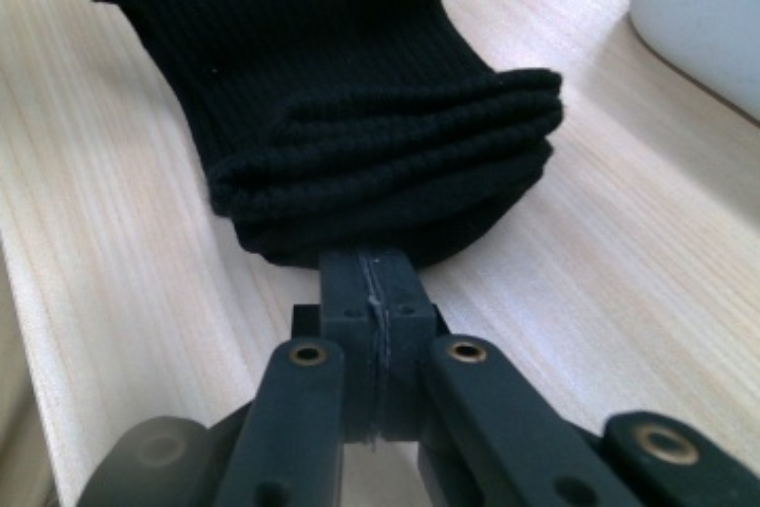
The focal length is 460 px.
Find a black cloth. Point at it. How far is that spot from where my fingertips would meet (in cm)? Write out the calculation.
Where the fingertips would meet: pixel (354, 279), depth ≈ 11.2 cm
Black cloth: pixel (370, 140), depth ≈ 9.1 cm
Forward = object depth - fingertip depth = 9.1 - 11.2 = -2.1 cm
Right of the fingertips ≈ 0.2 cm
Down from the fingertips ≈ -2.9 cm
Distance = √(forward² + right² + down²) = √((-2.1)² + 0.2² + (-2.9)²) = 3.6 cm
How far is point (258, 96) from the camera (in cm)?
11.6
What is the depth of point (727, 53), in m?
0.127
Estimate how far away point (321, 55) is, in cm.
12.4
